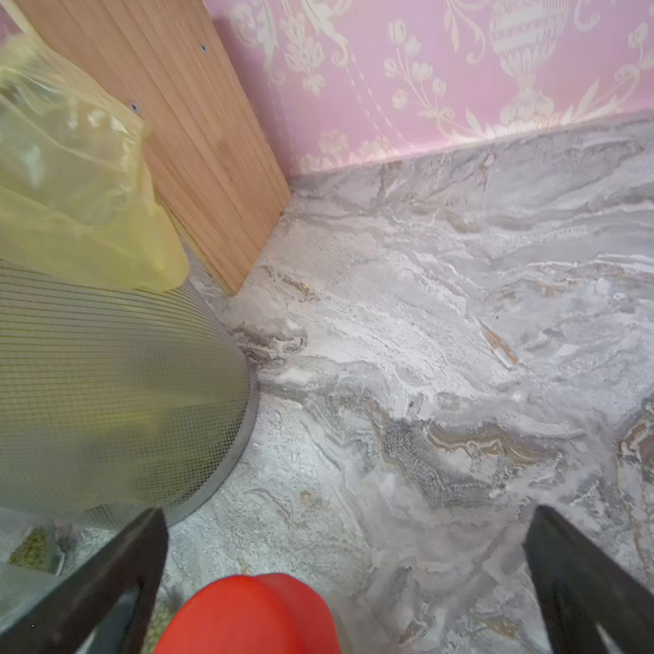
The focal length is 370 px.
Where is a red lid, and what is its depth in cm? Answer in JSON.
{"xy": [266, 614], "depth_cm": 12.3}
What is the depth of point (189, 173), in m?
0.403
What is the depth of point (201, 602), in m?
0.130
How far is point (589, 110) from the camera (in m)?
0.465
